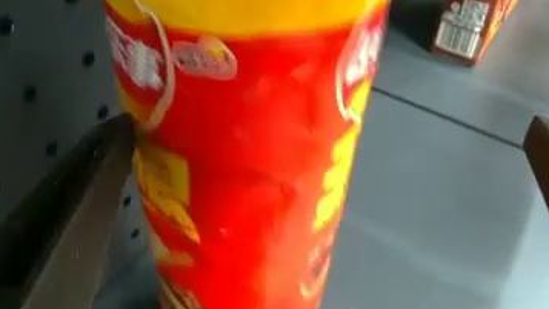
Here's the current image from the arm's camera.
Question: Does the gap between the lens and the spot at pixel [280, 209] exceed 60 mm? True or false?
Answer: True.

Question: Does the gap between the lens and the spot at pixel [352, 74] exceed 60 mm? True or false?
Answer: True.

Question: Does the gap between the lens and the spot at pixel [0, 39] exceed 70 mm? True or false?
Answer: True.

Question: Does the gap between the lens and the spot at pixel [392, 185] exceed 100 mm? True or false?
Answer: True.

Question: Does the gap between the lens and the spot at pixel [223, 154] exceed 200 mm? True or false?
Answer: False.

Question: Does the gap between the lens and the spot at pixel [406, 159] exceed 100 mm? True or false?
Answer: True.

